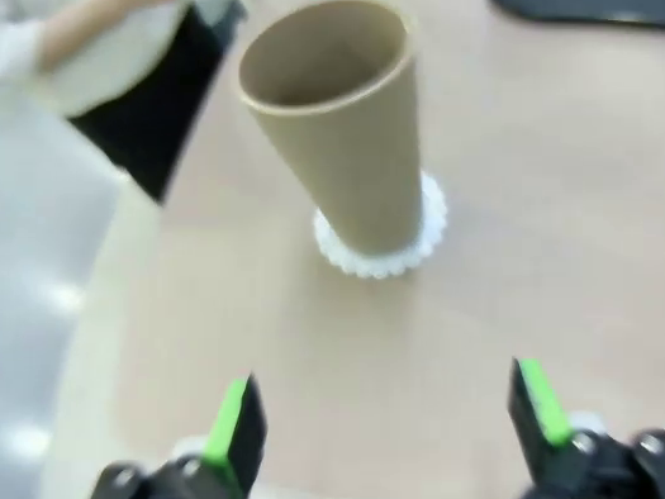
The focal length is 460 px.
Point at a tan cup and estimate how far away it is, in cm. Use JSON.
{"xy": [327, 77], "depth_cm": 26.2}
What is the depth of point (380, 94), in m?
0.184
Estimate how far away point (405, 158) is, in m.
0.236
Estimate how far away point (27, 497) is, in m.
1.091
